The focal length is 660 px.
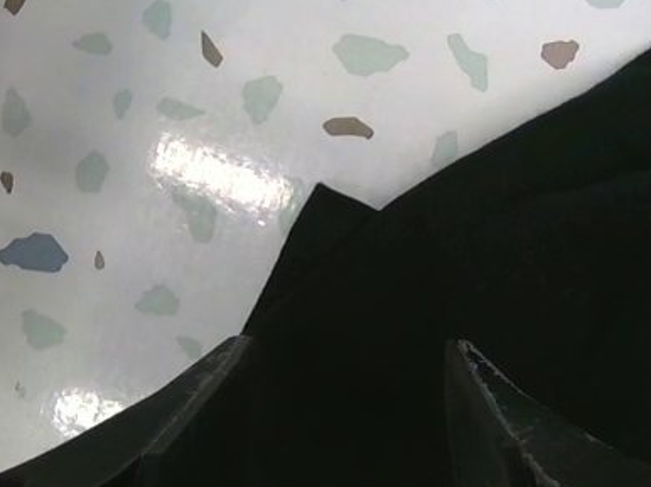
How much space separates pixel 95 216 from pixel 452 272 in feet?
0.338

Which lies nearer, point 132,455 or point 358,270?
point 132,455

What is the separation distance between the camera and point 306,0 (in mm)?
190

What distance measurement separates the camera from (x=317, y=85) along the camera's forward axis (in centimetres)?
19.0

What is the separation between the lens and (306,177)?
190 millimetres

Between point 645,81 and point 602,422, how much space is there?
0.099m

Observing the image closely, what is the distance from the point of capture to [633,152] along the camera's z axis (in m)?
0.182

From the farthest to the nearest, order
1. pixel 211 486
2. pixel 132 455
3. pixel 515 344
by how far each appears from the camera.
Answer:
pixel 515 344 > pixel 211 486 > pixel 132 455

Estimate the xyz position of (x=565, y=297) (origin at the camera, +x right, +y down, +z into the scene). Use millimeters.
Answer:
(67, 15, 178)

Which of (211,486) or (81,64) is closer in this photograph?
(211,486)

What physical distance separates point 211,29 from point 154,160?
0.135 feet

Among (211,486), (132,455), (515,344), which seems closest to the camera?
(132,455)

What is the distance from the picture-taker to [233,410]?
12.5cm

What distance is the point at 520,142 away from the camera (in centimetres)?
18.4

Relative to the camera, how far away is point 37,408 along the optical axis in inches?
7.70

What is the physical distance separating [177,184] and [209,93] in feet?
0.091

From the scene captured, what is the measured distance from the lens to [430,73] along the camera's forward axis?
188 millimetres

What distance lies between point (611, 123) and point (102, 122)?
0.146 meters

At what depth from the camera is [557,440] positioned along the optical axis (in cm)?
8.6

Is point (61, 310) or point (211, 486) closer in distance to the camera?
point (211, 486)

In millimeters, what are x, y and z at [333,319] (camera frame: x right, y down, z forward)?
(2, 21, 185)

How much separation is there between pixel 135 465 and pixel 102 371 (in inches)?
4.74

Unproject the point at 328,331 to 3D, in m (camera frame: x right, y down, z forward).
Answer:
(0.001, 0.025, 0.186)
